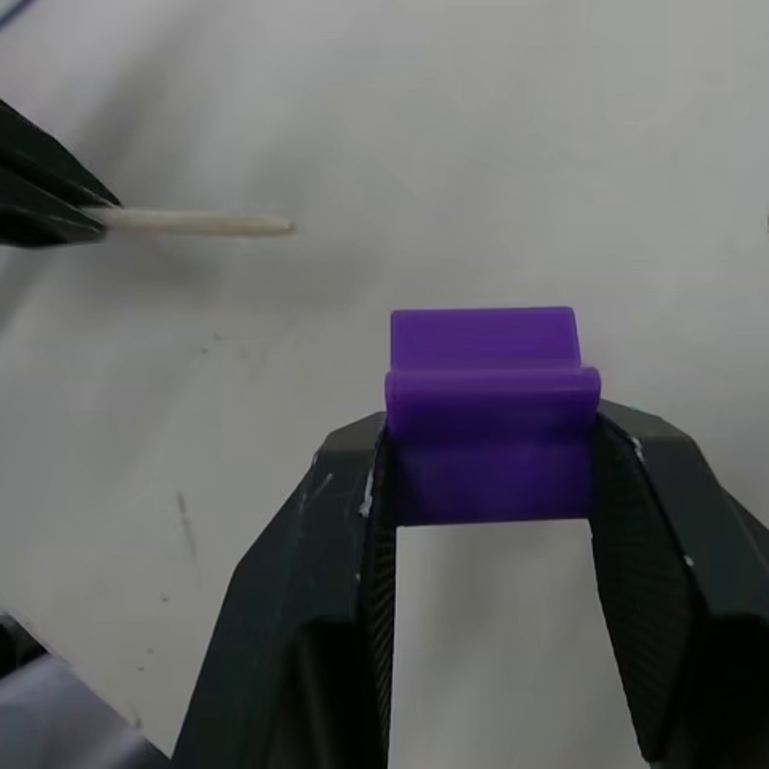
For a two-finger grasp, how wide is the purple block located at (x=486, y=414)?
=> 2.8 centimeters
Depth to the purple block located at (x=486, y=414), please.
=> 8.5 centimeters
